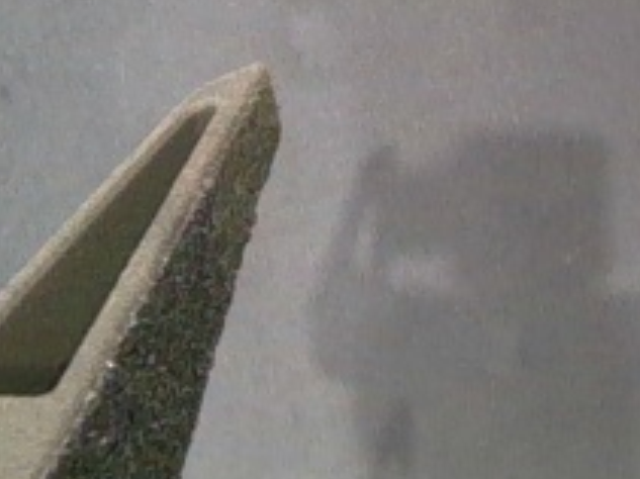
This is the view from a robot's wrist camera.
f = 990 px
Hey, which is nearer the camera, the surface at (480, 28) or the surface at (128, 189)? the surface at (128, 189)
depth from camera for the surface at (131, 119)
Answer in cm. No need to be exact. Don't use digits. twenty-eight centimetres
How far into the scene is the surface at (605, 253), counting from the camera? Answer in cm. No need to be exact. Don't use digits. twenty-seven centimetres
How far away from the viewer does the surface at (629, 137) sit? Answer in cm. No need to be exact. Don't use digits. twenty-six centimetres
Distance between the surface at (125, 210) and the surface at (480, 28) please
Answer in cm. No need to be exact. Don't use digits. eighteen centimetres
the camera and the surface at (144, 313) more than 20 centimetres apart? nope
